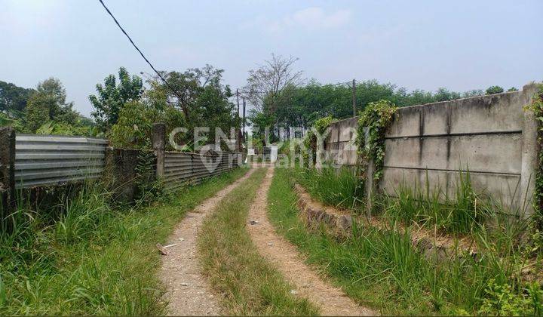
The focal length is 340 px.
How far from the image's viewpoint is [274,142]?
4659cm

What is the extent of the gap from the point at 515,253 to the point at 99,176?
5965 millimetres

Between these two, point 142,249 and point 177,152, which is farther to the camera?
point 177,152

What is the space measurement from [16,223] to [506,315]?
491cm

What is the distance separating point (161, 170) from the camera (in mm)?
8500

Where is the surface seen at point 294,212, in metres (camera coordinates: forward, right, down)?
(7.71, 0.52, 1.21)

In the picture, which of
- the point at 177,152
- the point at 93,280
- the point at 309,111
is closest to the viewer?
the point at 93,280

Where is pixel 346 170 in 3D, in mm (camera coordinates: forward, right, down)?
(6141, 1340, 222)

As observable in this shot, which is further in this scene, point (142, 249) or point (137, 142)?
point (137, 142)

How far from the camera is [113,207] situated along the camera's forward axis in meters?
6.26

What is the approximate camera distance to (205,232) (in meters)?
5.69

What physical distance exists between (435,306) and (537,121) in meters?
1.91

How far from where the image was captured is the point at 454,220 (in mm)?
3736

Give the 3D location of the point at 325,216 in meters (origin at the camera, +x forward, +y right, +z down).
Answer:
(5.77, 0.91, 0.97)

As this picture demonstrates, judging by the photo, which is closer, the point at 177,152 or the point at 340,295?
the point at 340,295

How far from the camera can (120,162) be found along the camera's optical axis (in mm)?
6746

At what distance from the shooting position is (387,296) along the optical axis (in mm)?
3314

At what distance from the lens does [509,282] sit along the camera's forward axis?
9.53ft

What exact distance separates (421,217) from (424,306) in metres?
1.37

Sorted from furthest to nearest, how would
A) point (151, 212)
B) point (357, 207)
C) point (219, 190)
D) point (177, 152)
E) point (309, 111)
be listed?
point (309, 111)
point (219, 190)
point (177, 152)
point (151, 212)
point (357, 207)

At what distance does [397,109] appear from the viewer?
4934 mm

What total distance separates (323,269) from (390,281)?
35.0 inches

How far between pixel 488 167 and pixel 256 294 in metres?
2.70
